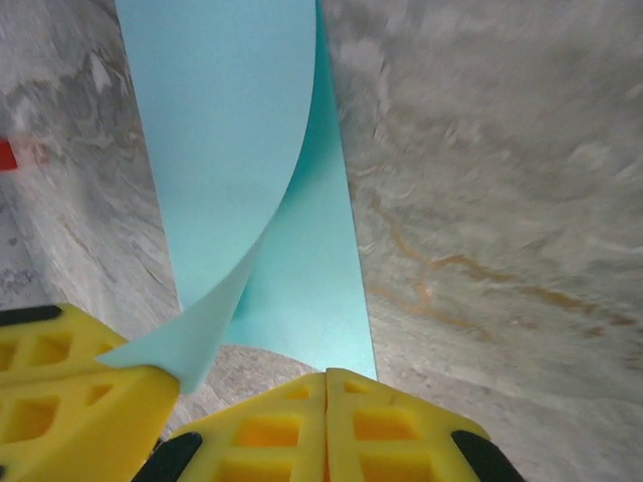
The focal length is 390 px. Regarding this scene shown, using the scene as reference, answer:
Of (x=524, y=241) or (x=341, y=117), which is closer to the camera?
(x=524, y=241)

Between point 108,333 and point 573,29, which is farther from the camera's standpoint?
point 108,333

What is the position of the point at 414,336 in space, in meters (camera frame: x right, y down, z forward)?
(0.025, 0.026, 0.106)

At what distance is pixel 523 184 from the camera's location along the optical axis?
0.074 meters

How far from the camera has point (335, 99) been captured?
3.87 inches

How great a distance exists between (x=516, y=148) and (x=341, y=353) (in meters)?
0.086

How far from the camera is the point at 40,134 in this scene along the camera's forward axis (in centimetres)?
31.6

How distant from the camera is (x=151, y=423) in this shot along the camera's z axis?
0.105 metres

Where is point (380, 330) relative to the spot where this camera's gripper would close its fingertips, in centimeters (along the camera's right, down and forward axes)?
(1.6, -0.9, 2.1)

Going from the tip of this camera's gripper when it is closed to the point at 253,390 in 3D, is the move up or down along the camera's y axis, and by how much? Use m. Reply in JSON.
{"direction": "down", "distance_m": 0.037}

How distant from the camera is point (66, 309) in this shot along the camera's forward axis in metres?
0.115

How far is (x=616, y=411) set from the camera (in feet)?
0.249

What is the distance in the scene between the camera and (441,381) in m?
0.104

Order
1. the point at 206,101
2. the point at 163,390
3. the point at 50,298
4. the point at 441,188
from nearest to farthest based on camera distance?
1. the point at 441,188
2. the point at 163,390
3. the point at 206,101
4. the point at 50,298

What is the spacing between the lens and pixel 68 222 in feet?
1.148

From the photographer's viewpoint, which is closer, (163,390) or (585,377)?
(585,377)

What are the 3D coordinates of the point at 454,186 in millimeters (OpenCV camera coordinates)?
(28, -12, 84)

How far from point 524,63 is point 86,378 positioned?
4.74 inches

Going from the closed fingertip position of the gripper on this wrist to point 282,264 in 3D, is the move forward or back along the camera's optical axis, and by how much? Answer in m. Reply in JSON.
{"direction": "forward", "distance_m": 0.044}

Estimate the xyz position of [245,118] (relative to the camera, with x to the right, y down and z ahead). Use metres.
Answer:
(-0.025, -0.039, 0.125)

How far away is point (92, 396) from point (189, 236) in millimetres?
94

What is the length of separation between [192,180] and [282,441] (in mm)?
120

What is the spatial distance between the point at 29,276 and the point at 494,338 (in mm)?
731

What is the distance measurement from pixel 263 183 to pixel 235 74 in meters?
0.035

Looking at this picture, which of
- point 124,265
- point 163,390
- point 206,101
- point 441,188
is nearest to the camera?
point 441,188

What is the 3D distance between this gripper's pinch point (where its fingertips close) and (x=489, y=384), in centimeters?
3.9

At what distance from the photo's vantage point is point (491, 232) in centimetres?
8.2
